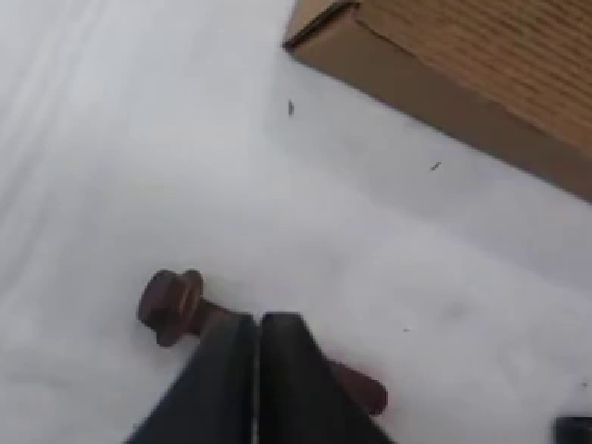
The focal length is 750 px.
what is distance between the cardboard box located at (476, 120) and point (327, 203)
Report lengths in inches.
~2.0in
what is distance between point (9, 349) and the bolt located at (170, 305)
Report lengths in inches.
~1.6in
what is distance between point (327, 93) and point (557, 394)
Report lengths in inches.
~4.8in
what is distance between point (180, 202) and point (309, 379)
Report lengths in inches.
~4.7in
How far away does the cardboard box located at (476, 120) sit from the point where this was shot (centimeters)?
I'd say 22.5cm.
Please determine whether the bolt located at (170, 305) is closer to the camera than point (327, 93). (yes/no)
Yes.
